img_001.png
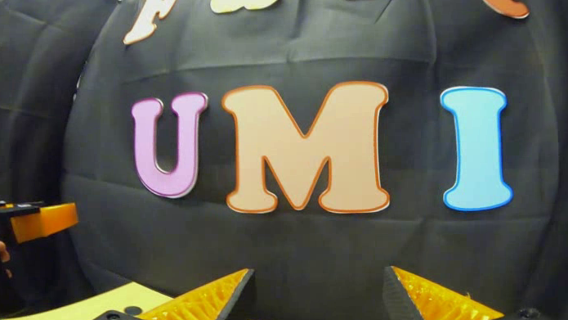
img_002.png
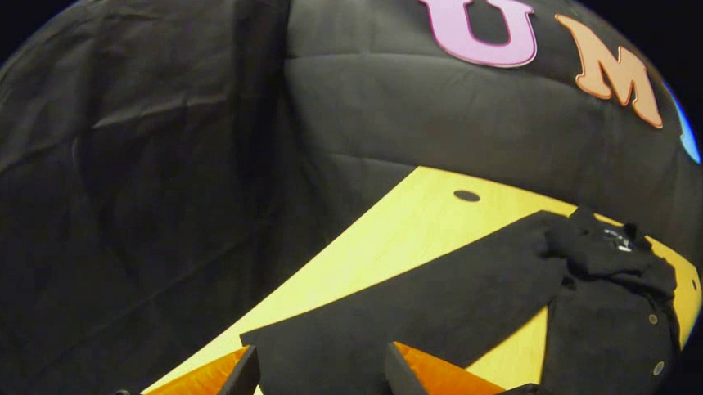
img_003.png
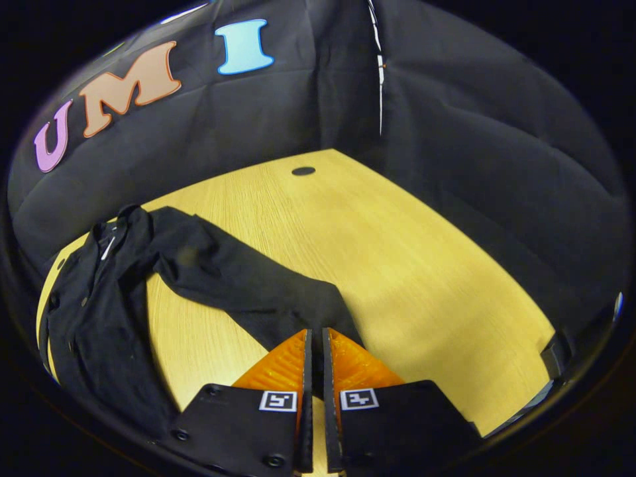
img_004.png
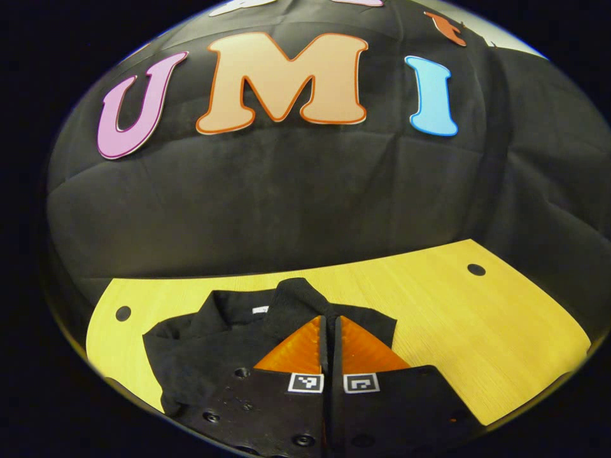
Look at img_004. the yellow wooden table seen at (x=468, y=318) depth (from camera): 25 cm
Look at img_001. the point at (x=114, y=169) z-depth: 72 cm
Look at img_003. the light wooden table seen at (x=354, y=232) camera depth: 27 cm
